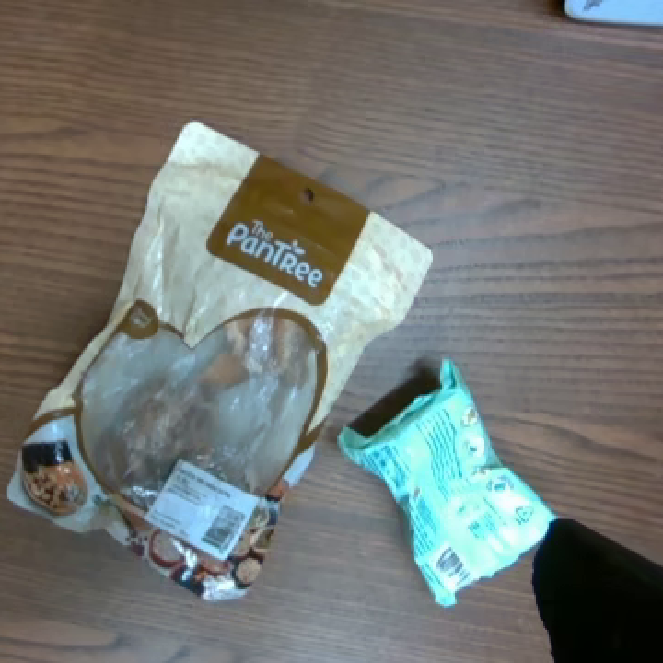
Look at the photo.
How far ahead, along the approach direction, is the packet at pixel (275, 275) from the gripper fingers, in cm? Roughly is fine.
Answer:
The gripper's remaining advance to be level with the packet at pixel (275, 275) is 22 cm.
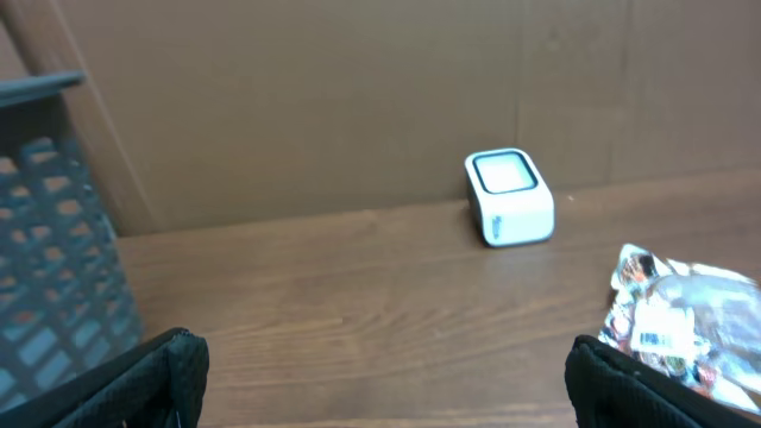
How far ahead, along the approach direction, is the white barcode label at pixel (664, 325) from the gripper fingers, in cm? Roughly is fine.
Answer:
The gripper's remaining advance to be level with the white barcode label at pixel (664, 325) is 17 cm.
